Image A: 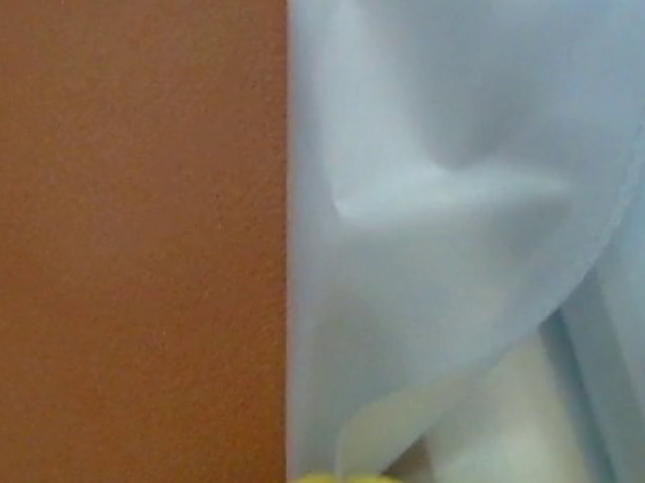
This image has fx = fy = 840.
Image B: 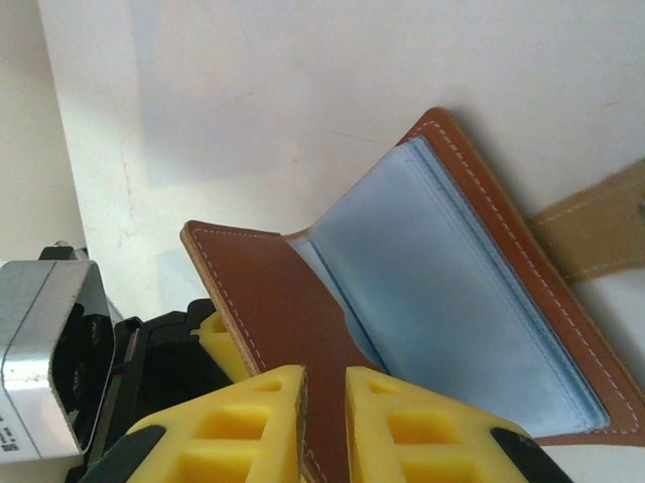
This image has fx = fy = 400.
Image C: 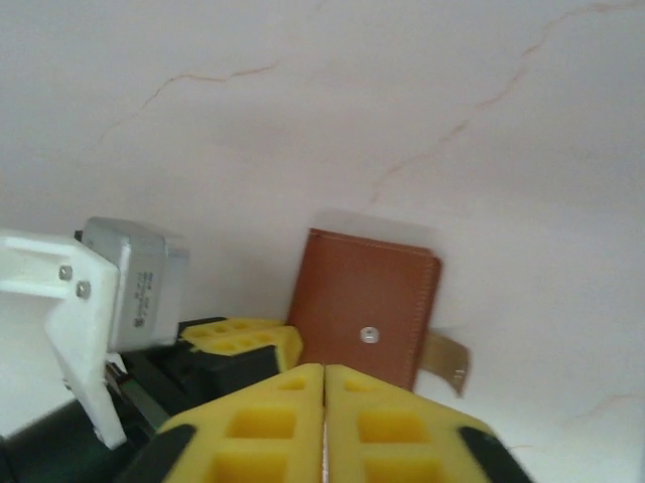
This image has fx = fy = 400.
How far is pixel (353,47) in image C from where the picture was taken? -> 24.3 cm
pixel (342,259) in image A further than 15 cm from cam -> no
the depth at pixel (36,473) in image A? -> 10.3 cm
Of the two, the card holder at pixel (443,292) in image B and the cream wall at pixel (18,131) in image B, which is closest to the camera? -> the card holder
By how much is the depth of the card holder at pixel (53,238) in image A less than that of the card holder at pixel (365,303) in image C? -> 11.5 cm
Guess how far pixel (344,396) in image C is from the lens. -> 7.4 cm
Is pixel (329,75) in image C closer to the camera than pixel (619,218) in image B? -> no
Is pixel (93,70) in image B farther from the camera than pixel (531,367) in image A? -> yes
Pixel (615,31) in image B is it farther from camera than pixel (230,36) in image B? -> no
